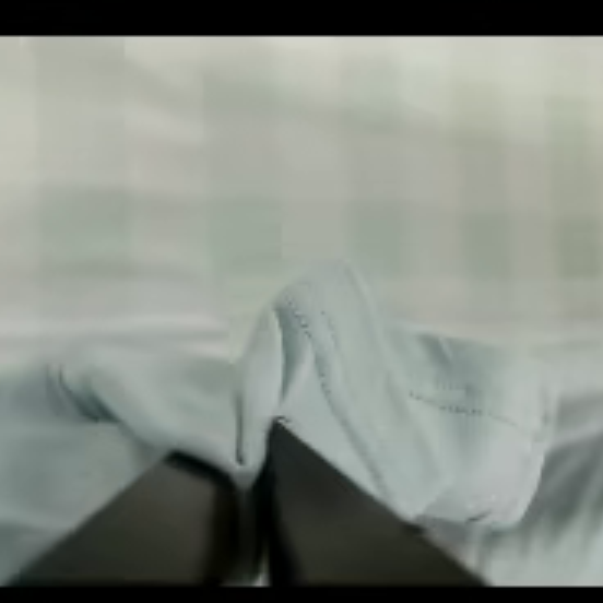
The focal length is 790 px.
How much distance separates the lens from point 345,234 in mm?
397

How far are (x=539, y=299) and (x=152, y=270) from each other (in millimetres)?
244

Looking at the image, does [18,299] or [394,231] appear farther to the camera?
[394,231]

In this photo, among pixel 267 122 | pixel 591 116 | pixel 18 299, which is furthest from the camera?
pixel 591 116

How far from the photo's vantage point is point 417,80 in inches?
17.18

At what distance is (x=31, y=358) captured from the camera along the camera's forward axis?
30.6 centimetres

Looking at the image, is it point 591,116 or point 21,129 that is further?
point 591,116

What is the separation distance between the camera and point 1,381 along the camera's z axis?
298 mm

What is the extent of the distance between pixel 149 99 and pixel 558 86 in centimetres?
27.8

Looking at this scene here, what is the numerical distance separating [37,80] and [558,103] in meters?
0.323

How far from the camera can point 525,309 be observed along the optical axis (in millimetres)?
464

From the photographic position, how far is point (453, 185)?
443mm

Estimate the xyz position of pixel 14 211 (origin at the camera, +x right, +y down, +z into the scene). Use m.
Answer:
(-0.114, -0.036, 0.308)

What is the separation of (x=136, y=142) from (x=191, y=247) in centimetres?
5.1

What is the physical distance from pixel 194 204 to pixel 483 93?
8.01 inches

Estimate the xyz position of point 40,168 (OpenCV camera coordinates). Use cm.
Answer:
(-10.6, -5.4, 31.6)

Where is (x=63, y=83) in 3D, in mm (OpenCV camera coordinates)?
(-99, -91, 326)

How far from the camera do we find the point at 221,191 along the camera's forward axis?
14.20 inches

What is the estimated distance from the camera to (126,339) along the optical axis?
32.7 cm

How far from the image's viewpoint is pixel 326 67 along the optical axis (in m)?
0.403

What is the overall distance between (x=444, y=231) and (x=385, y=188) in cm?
4.5

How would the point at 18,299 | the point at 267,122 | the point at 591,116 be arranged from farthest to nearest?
the point at 591,116, the point at 267,122, the point at 18,299

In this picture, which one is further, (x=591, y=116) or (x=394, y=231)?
(x=591, y=116)
